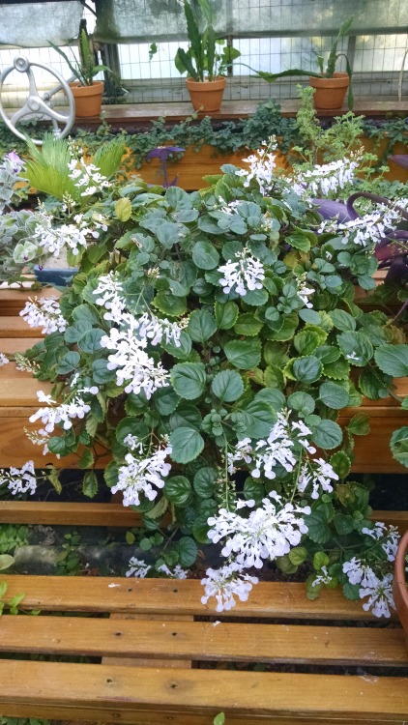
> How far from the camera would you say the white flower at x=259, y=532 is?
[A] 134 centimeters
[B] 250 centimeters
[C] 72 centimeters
[A]
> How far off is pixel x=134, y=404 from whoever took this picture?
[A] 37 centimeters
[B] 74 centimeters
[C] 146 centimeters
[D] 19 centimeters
[C]
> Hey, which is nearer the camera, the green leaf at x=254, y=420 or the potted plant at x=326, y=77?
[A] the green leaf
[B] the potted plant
[A]
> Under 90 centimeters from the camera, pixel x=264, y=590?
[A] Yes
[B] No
[B]
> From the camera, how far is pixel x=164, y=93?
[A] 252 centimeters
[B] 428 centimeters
[B]
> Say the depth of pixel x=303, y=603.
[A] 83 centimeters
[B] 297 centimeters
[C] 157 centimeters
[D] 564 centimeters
[C]
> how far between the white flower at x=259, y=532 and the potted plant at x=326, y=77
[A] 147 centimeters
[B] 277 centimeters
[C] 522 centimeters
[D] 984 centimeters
[B]
